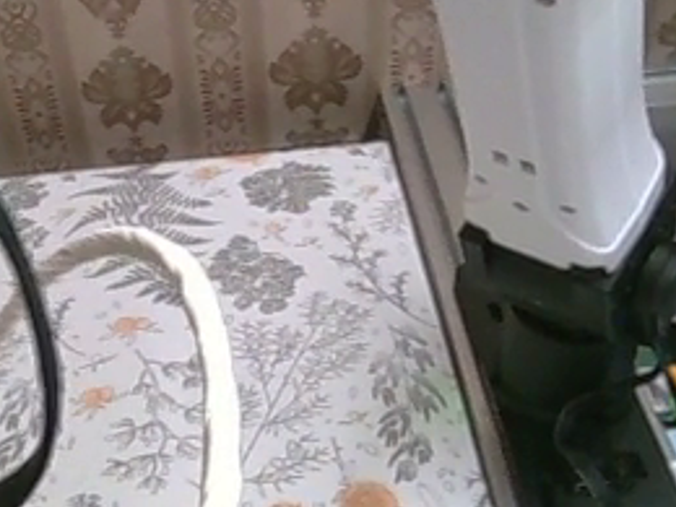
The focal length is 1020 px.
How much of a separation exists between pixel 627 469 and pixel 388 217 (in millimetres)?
234

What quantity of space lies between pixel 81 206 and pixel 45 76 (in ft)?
0.405

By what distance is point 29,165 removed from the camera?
786mm

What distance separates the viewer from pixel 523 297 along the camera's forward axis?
1.456 feet

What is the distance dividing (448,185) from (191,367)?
0.225 metres

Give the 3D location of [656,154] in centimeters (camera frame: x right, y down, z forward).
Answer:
(11.6, -3.6, 40.4)

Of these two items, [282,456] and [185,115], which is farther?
[185,115]

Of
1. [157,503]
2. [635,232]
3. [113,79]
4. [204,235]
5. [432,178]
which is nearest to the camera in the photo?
[635,232]

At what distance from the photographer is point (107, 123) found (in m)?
0.769

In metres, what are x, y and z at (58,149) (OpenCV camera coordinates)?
(-0.220, -0.082, 0.780)

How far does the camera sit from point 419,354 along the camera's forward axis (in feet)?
1.870

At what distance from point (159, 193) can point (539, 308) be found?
326mm

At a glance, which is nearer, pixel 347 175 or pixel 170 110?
pixel 347 175

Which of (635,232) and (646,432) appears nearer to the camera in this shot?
(635,232)

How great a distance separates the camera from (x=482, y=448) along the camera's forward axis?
518 mm

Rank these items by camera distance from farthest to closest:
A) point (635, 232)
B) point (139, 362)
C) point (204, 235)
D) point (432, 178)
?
point (432, 178), point (204, 235), point (139, 362), point (635, 232)

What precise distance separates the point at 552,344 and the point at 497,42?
194 mm

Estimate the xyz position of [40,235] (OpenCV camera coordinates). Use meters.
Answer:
(-0.198, -0.012, 0.656)

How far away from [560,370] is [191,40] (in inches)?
15.17

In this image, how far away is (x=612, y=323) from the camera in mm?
431

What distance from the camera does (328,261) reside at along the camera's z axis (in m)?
0.632

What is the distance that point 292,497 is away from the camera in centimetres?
49.5

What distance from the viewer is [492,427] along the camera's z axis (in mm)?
527
